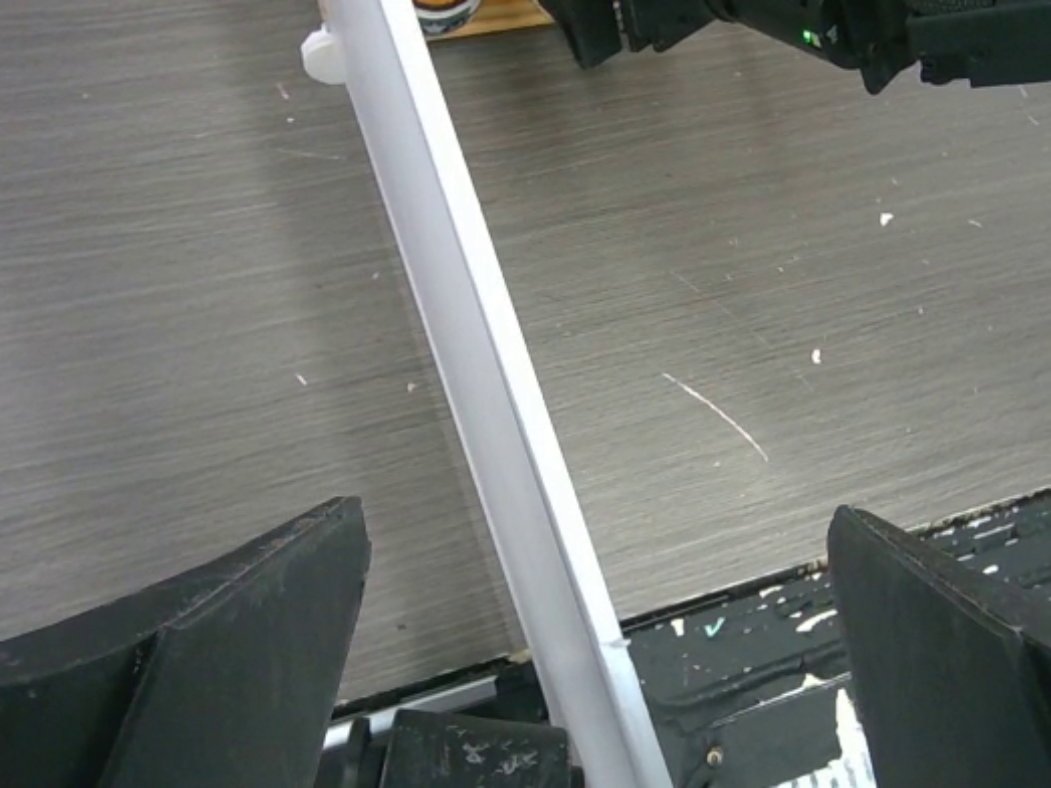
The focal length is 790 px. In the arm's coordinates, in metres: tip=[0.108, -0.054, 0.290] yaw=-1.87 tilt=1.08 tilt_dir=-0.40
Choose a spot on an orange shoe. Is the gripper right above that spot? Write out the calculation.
Orange shoe: at (449, 3)
Where the gripper would land: (500, 557)
Gap right in the image ≈ -0.042 m
Gap up in the image ≈ 0.288 m
Image right, in the arm's axes = (cos(yaw), sin(yaw)) = (cos(-1.87), sin(-1.87)) = (-0.295, -0.956)
Image up, in the arm's axes = (-sin(yaw), cos(yaw)) = (0.956, -0.295)
Move = gap right × image right + gap up × image up = -0.042 × (-0.295, -0.956) + 0.288 × (0.956, -0.295) = (0.288, -0.045) m
New position = tip + move = (0.108, -0.054) + (0.288, -0.045) = (0.396, -0.099) m
Length of the move = √(0.288² + (-0.045)²) = 0.291 m
Lined up (within 0.02 m)? 0.291 ≥ 0.02, so no
